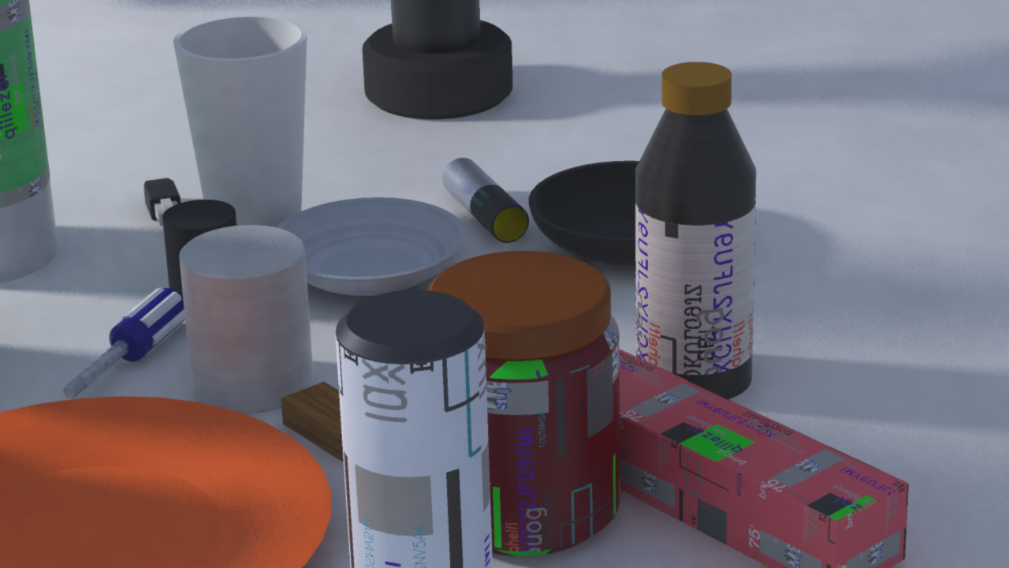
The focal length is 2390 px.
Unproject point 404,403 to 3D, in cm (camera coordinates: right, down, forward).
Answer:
(-3.5, 4.2, 83.4)

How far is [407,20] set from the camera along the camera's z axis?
4.509 ft

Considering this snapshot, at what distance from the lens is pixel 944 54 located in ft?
4.766

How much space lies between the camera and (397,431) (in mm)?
839

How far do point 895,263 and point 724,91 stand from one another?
21.3cm

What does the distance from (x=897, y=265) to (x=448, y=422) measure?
1.350 feet

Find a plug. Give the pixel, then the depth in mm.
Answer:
[160,197], 1256 mm

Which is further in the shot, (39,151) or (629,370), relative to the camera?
(39,151)

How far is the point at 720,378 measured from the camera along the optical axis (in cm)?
106.0

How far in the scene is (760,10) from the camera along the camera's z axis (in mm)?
1534

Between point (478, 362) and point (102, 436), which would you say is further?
point (102, 436)

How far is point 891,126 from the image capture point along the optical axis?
4.433ft

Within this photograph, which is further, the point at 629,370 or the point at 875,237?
the point at 875,237

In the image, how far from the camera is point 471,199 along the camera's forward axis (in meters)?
1.238

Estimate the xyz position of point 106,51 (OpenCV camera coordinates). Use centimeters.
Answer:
(-25.0, -14.6, 149.8)

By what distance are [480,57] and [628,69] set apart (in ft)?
0.375

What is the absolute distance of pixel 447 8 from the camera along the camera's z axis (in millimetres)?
1367

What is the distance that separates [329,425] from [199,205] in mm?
186

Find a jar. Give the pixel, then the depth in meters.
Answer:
[545, 396], 0.917 meters
